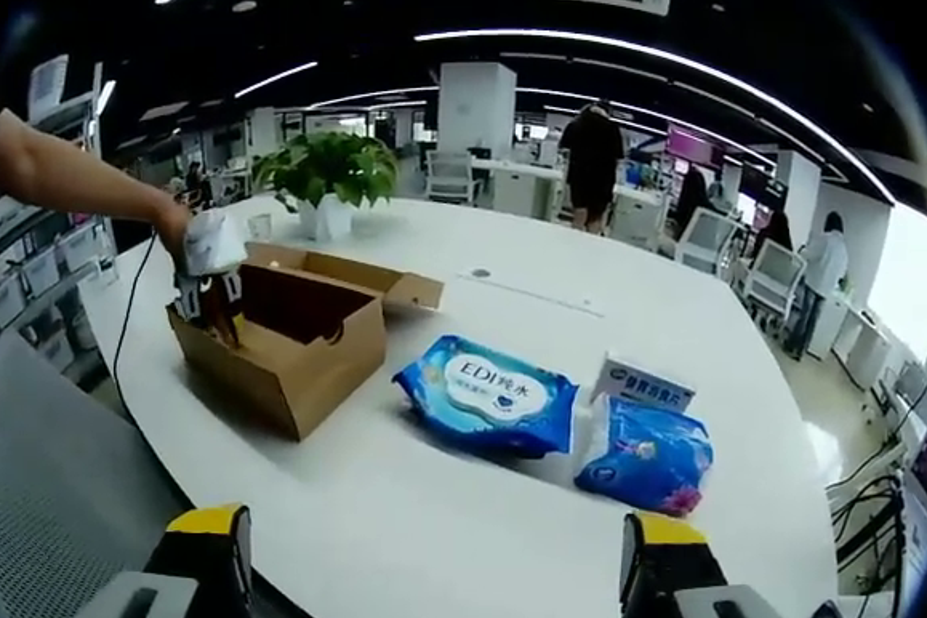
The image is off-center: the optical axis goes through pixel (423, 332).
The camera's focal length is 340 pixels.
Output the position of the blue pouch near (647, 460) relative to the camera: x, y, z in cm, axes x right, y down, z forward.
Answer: 18.3, 9.0, 24.2
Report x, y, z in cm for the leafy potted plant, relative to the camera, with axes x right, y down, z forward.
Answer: -24.4, -44.0, 69.8
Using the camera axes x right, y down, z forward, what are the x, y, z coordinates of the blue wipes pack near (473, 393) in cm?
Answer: 3.7, 3.7, 33.1
